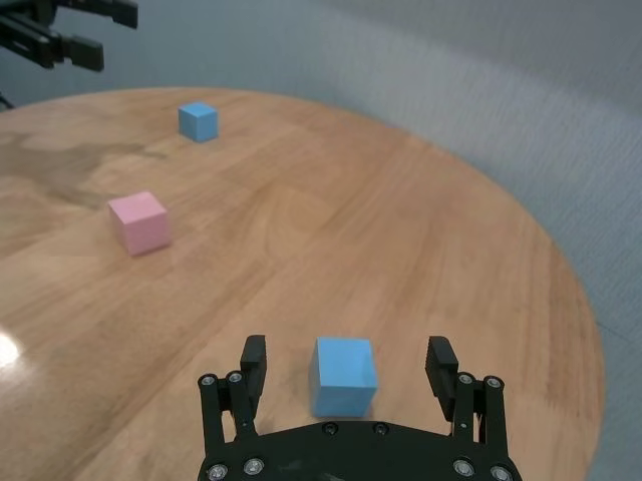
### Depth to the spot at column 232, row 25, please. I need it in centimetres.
I'd say 70.9 centimetres.

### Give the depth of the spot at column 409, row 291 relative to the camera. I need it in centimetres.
Around 30.4 centimetres.

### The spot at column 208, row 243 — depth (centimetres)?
Roughly 30.8 centimetres.

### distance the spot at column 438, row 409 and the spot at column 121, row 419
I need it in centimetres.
It comes to 17.1 centimetres.

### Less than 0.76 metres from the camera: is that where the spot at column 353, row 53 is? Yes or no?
Yes

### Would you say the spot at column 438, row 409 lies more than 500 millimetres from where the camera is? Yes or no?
No

